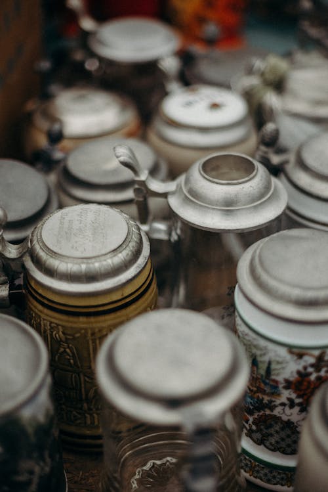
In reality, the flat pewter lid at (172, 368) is 8.7 cm wide.
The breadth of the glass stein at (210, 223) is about 10.5 cm.
